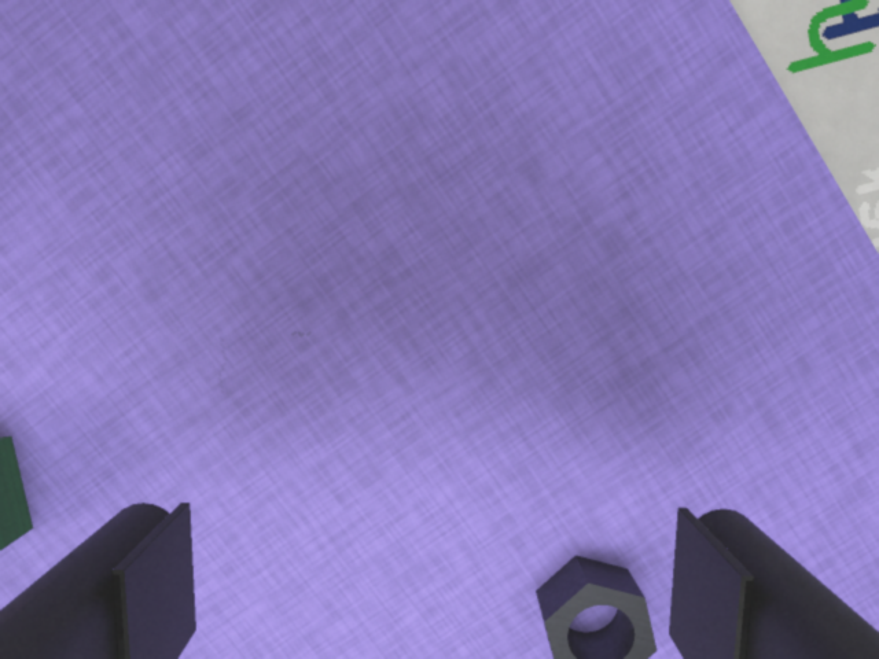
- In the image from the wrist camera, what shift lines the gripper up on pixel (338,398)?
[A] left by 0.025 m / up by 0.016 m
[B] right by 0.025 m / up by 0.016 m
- A
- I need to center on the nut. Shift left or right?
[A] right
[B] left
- A
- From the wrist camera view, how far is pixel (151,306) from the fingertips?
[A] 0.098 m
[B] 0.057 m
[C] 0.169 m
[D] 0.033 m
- A
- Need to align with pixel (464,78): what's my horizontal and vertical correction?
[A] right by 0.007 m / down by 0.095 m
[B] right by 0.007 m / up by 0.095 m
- B
